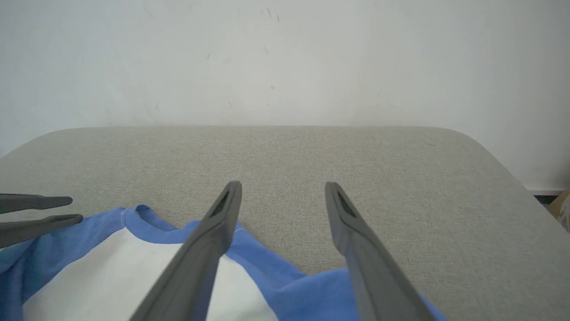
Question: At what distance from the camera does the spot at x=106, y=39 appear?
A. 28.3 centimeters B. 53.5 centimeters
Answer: B.

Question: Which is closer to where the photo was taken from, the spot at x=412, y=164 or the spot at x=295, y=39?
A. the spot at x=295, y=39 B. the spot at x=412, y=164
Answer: B.

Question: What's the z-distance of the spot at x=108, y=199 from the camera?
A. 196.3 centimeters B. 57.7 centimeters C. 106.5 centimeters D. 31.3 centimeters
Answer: D.

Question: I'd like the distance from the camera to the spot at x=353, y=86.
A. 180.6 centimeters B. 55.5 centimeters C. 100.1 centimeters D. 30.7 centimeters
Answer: B.

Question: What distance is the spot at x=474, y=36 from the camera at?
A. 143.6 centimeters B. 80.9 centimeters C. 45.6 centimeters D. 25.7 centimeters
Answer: C.

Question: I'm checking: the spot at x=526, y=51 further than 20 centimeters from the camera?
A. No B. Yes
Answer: B.

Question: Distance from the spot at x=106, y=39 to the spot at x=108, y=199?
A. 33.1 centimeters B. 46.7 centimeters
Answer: B.

